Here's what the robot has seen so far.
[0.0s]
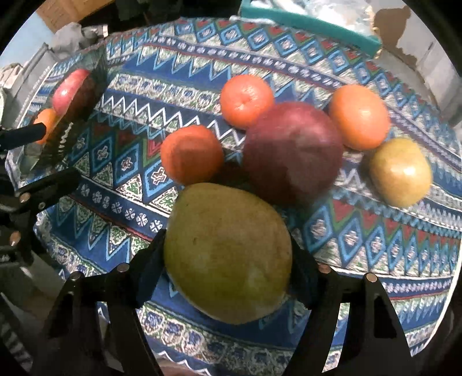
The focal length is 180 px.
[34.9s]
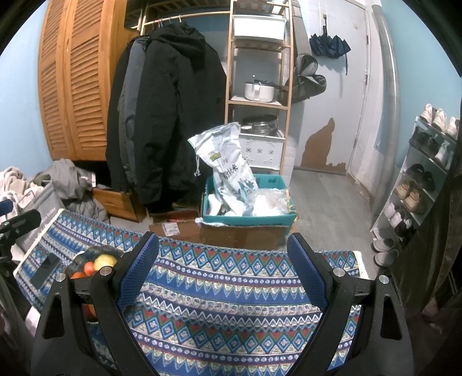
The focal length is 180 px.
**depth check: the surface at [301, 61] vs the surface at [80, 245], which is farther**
The surface at [301, 61] is further away.

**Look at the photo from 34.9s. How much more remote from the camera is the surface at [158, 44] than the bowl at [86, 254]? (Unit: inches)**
It's 4.2 in deeper.

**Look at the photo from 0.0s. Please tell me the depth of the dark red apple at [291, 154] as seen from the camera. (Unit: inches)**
Roughly 3.5 in from the viewpoint.

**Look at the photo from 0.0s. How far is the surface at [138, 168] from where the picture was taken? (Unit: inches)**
Depth: 5.8 in.

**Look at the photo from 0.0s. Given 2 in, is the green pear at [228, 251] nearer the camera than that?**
no

